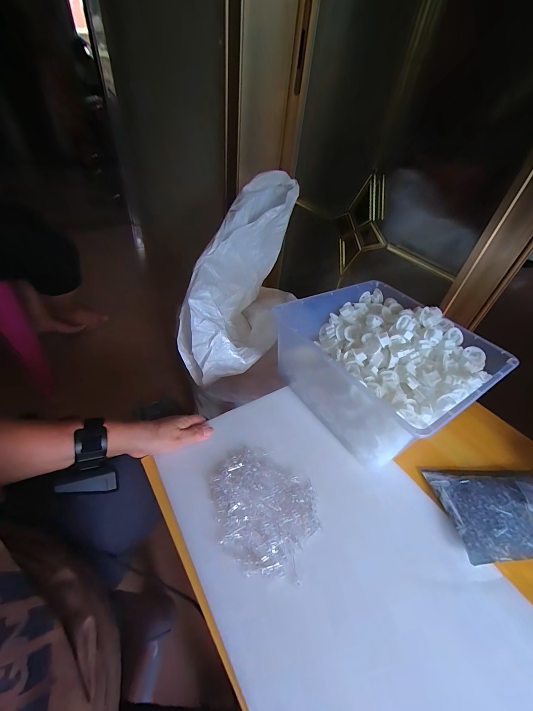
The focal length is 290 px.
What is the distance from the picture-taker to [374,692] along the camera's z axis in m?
0.279

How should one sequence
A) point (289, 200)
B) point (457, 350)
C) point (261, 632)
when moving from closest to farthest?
point (261, 632)
point (457, 350)
point (289, 200)

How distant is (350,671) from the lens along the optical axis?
287mm

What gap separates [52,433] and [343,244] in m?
0.889

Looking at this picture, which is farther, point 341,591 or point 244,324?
point 244,324

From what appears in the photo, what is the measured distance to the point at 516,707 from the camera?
0.275 m

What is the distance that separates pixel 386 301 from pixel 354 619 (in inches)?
20.20

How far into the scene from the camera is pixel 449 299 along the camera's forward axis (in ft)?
2.355

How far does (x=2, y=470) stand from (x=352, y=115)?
1.442 meters

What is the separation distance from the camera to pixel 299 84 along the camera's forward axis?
2.755 feet

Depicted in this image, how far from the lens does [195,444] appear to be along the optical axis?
0.447 meters

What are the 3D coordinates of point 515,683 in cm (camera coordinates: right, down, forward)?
(24.5, 32.2, 28.6)

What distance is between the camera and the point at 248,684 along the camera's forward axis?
274mm

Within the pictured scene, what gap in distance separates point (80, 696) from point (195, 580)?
4.77 inches

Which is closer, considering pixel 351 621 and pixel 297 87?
pixel 351 621

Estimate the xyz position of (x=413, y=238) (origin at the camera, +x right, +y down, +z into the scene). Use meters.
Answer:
(0.608, -0.483, 1.199)

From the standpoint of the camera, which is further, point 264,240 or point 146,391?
point 146,391

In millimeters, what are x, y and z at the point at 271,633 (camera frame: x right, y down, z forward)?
(6, 287, 300)

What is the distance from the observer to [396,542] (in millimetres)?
376

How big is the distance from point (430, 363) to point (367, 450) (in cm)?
19.5

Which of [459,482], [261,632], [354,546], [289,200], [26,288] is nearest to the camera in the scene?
[261,632]

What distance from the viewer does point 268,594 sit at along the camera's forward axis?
0.320 m

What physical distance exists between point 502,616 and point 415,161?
124.4cm
